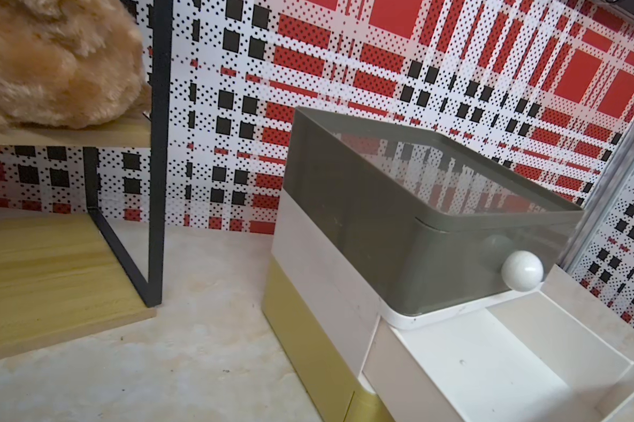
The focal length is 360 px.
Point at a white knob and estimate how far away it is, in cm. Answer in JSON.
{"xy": [523, 266], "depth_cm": 25.9}
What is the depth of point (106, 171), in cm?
48.1
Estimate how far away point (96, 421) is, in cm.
26.9
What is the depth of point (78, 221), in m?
0.43
